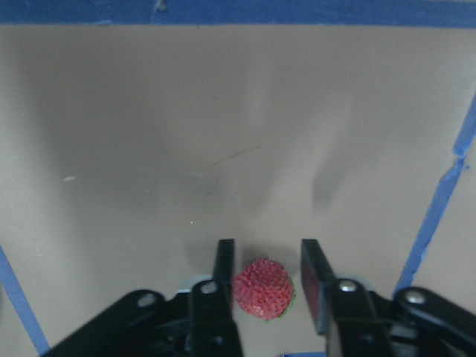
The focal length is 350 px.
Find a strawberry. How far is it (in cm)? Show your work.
Location: (262, 288)
Opposite edges: (243, 269), (285, 310)
Size in the image = sqrt((285 - 243)^2 + (310 - 269)^2) = 59 px
Real size: about 3.0 cm
Depth = focal length * real size / size in the image = 350 * 3.0 / 59 = 17.8 cm
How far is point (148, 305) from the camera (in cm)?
10.2
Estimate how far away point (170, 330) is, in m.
0.102
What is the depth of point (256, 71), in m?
0.140
